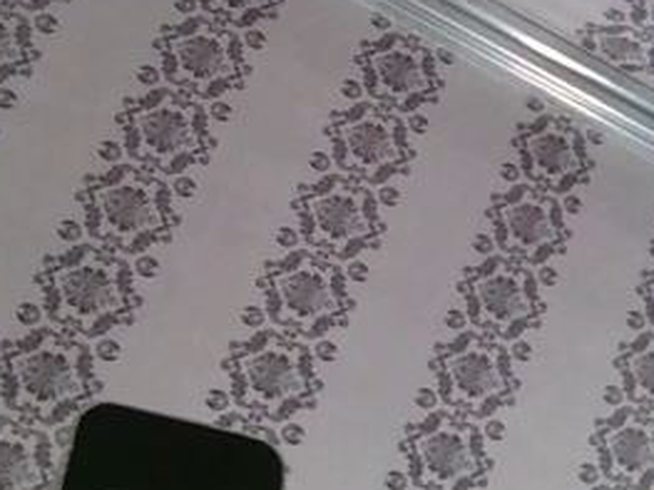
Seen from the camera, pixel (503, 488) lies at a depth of 703 mm.
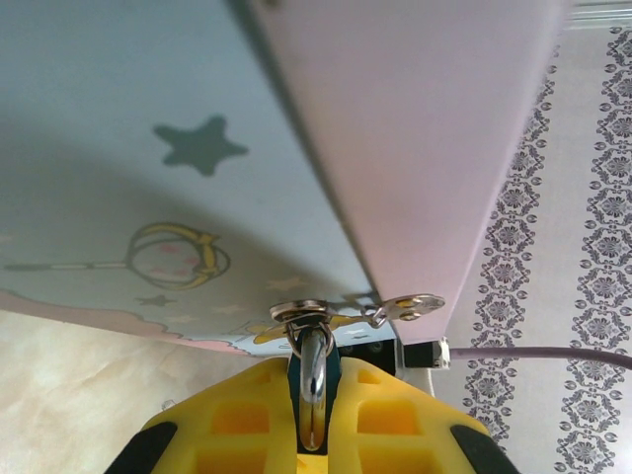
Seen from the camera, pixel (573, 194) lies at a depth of 584 mm.
